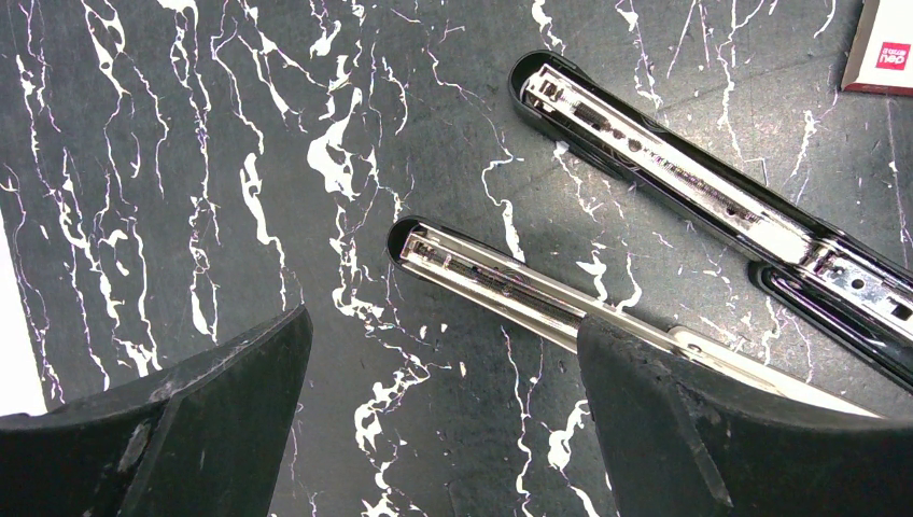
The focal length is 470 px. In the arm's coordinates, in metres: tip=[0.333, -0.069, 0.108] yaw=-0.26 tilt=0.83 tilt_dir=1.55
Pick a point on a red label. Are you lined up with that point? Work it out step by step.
Red label: pixel (888, 56)
Spot straight below the gripper: (480, 290)
Offset right in the picture ≈ 0.159 m
Offset up in the picture ≈ 0.095 m
Picture right, in the arm's axes = (cos(yaw), sin(yaw)) = (cos(-0.26), sin(-0.26)) = (0.966, -0.257)
Picture up, in the arm's axes = (-sin(yaw), cos(yaw)) = (0.257, 0.966)
Move = offset right × picture right + offset up × picture up = 0.159 × (0.966, -0.257) + 0.095 × (0.257, 0.966) = (0.178, 0.051) m
Target = tip + move = (0.333, -0.069) + (0.178, 0.051) = (0.511, -0.018) m
Length of the move = √(0.178² + 0.051²) = 0.185 m
Lined up (within 0.02 m)? 0.185 ≥ 0.02, so no
